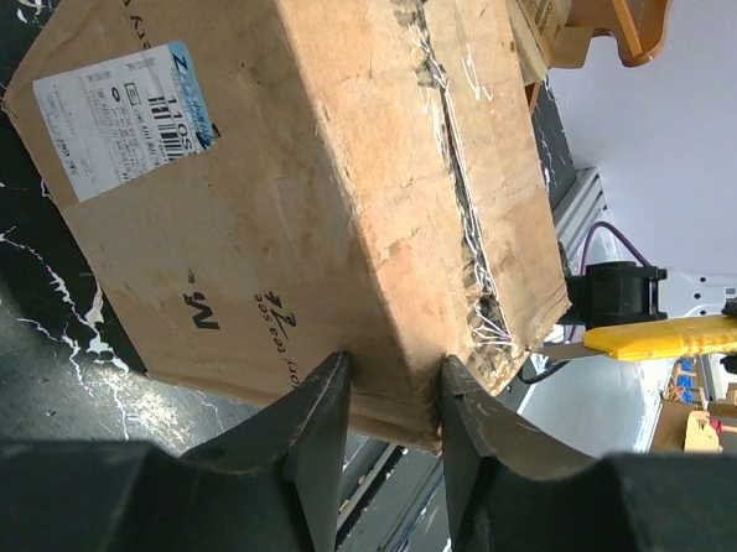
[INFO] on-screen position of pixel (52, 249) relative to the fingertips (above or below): above
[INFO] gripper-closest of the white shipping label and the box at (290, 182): the box
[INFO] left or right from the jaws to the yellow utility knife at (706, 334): right
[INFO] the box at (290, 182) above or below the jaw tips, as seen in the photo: above
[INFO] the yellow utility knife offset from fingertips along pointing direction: 0.5 inches
